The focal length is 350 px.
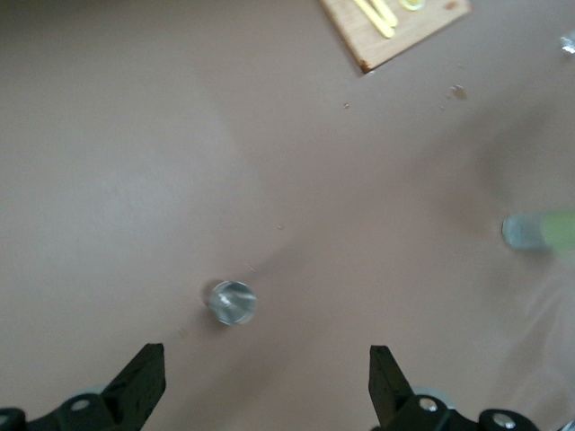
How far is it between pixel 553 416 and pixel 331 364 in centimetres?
55.6

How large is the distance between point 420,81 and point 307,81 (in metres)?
0.247

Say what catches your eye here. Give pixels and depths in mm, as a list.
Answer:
- wooden cutting board [422, 21]: 675 mm
- green-sleeved bottle [544, 230]: 651 mm
- steel jigger [232, 303]: 506 mm

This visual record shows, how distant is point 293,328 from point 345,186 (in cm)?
24.9

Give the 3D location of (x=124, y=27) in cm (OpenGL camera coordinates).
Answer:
(-23.4, 27.1, -48.6)

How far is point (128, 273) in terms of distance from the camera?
461mm

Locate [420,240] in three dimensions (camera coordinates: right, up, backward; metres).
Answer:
(0.243, -0.039, -0.647)

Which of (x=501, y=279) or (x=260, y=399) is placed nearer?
(x=260, y=399)

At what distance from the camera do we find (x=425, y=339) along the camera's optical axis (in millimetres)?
630

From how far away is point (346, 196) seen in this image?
1.953 feet

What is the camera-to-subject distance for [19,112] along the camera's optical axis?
431 millimetres

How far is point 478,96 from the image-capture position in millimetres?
739

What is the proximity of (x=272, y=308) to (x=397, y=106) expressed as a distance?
1.428 ft

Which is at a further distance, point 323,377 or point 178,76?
point 323,377

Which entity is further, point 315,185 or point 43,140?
point 315,185

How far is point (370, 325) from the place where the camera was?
1.936 feet

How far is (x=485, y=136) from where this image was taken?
2.417 feet

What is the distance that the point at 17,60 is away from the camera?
0.436m
